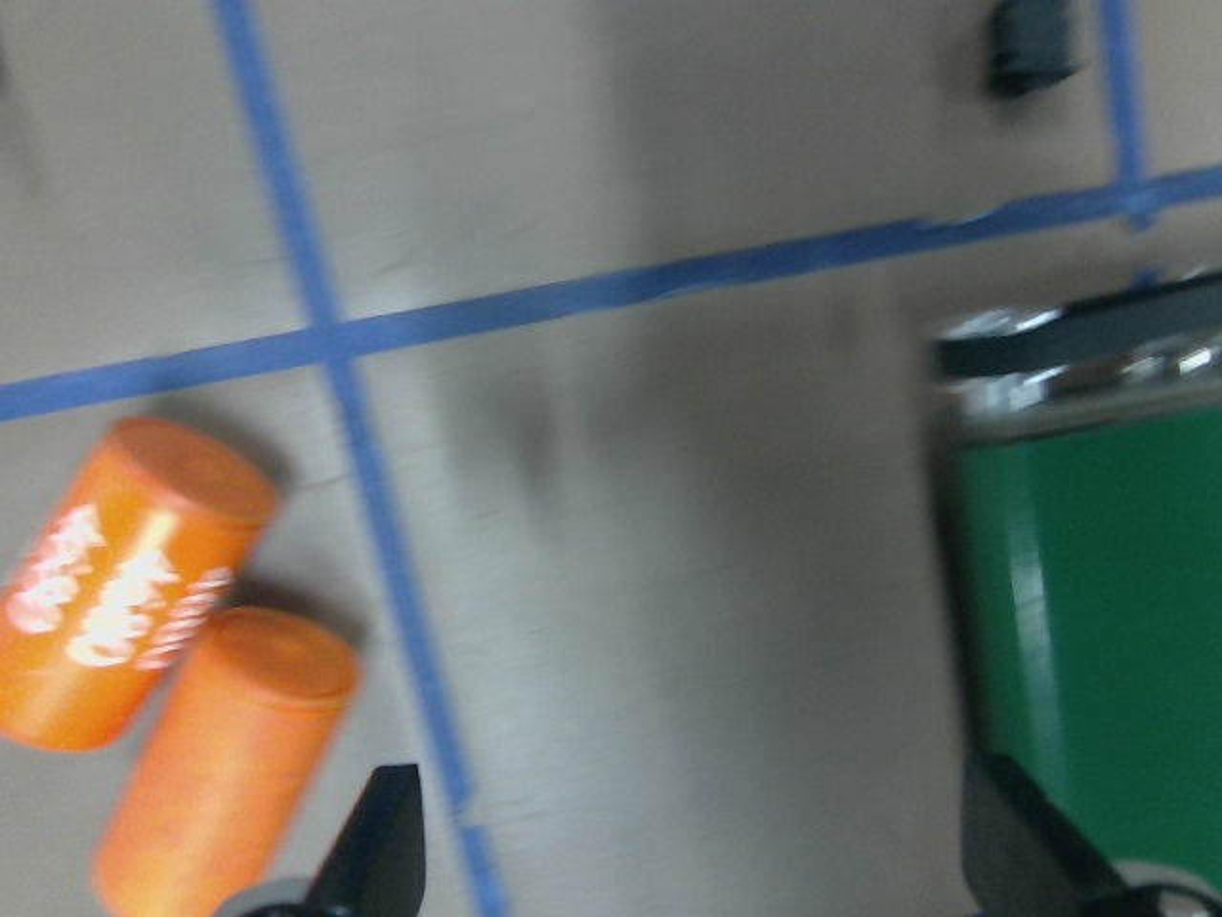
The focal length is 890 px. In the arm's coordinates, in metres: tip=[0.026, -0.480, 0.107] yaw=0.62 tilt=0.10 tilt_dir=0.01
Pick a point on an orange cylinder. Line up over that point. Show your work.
Orange cylinder: at (163, 514)
Going straight down, the gripper lands at: (629, 586)
Error right in the image ≈ -0.119 m
Error up in the image ≈ 0.036 m
Image right, in the arm's axes = (cos(yaw), sin(yaw)) = (cos(0.62), sin(0.62)) = (0.814, 0.581)
Image up, in the arm's axes = (-sin(yaw), cos(yaw)) = (-0.581, 0.814)
Move = error right × image right + error up × image up = -0.119 × (0.814, 0.581) + 0.036 × (-0.581, 0.814) = (-0.118, -0.040) m
New position = tip + move = (0.026, -0.480) + (-0.118, -0.040) = (-0.092, -0.520) m
Distance to move = √((-0.118)² + (-0.040)²) = 0.125 m
Lined up before moving (within 0.02 m)? 0.125 ≥ 0.02, so no
